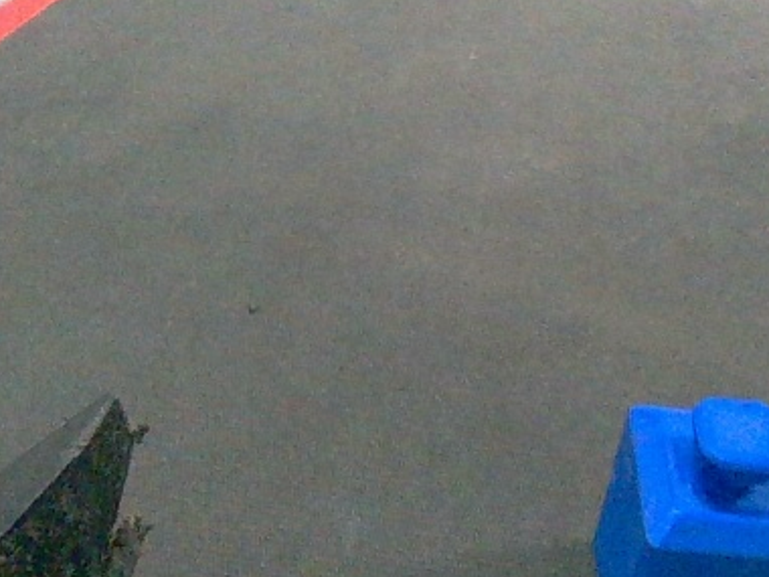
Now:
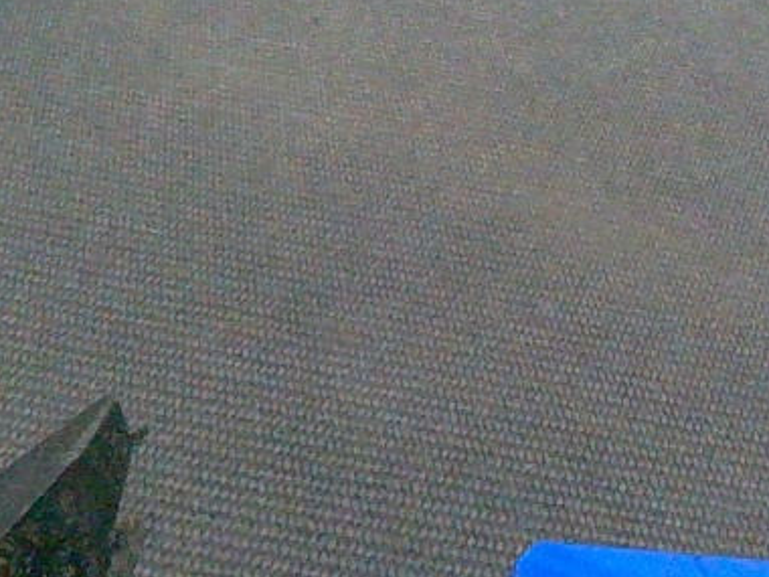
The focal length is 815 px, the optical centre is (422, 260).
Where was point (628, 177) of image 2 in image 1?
[643, 296]
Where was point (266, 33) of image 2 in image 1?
[441, 238]
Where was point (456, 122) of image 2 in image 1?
[549, 275]
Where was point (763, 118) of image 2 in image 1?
[715, 261]
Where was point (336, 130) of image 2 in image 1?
[489, 284]
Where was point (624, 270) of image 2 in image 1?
[645, 339]
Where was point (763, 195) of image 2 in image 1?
[716, 300]
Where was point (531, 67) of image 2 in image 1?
[584, 245]
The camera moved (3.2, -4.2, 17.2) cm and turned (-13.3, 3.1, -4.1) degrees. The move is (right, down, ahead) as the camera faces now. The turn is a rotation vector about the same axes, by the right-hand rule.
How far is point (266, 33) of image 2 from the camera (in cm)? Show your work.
Same point in image 1: (441, 238)
Lens distortion: small
Corrected for the turn = (441, 238) rotated by (13.3, -3.1, 4.1) degrees = (405, 44)
Disparity in x = 405 - 266 = 139 px
Pixels from centre = 405 - 422 = -17 px
Depth = (focal length * move right - pixels from centre * move ahead) / disparity = (815 * 3.2 - (-17) * 17.2) / 139 = (2608 - (-292.4)) / 139 = 2900.4 / 139 = 20.9 cm
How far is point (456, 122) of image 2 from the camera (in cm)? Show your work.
Same point in image 1: (549, 275)
Lens distortion: small
Corrected for the turn = (549, 275) rotated by (13.3, -3.1, 4.1) degrees = (512, 92)
Disparity in x = 512 - 456 = 56 px
Pixels from centre = 512 - 422 = 90 px
Depth = (focal length * move right - pixels from centre * move ahead) / disparity = (815 * 3.2 - 90 * 17.2) / 56 = (2608 - 1548) / 56 = 1060 / 56 = 18.9 cm
